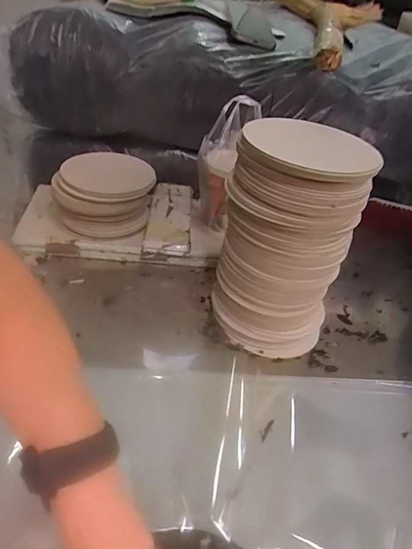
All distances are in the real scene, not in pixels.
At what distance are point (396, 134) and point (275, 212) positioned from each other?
1.347ft

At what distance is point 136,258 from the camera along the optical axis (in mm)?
633

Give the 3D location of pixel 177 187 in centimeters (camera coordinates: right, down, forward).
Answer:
(-5.4, -16.2, 73.3)

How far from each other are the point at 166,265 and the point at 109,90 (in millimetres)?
298

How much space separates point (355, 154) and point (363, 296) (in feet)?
0.823

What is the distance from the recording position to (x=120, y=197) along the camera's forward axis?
23.15 inches

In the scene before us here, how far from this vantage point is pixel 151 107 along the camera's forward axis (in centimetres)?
66.2

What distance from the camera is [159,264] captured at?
2.093 feet

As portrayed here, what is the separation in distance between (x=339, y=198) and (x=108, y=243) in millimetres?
370

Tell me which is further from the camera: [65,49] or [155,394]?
[65,49]

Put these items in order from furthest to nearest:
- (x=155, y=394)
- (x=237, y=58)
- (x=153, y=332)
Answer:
(x=237, y=58), (x=153, y=332), (x=155, y=394)

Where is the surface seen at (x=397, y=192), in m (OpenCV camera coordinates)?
(0.377, -0.162, 0.781)

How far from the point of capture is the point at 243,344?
0.523 metres

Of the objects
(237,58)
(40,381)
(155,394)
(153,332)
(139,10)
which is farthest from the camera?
(139,10)

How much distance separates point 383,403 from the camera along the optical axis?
47.5 cm

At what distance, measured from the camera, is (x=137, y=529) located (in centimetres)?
26.6

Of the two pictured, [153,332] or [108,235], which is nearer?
[153,332]

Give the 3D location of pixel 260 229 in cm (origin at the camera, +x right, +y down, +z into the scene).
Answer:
(5.8, -4.8, 42.2)

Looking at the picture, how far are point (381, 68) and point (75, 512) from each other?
27.45 inches

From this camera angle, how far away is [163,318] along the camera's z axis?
21.86 inches

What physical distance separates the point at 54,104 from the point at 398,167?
62.4cm

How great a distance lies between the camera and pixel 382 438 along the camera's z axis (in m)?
0.439

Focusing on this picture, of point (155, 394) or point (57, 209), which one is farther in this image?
point (57, 209)
